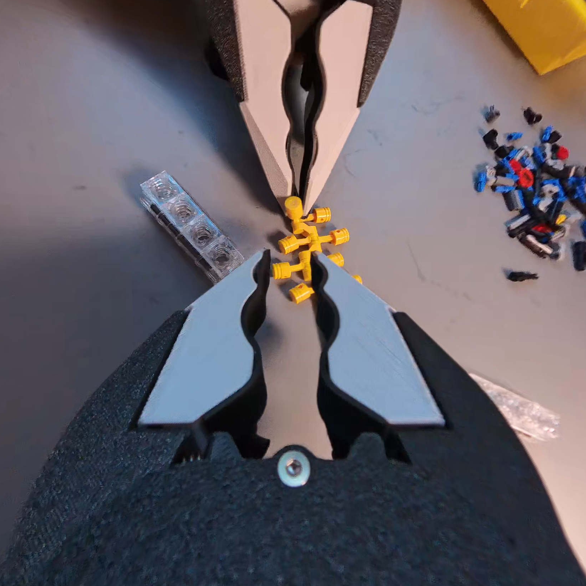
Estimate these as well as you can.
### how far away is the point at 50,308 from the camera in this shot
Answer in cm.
~14.7 cm

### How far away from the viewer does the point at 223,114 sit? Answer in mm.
~193 mm

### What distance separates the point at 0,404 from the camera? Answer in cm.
~13.4 cm

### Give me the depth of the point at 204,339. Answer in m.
~0.085 m

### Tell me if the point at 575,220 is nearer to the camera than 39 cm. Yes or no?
yes

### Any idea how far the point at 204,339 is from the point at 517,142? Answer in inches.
~12.4 in

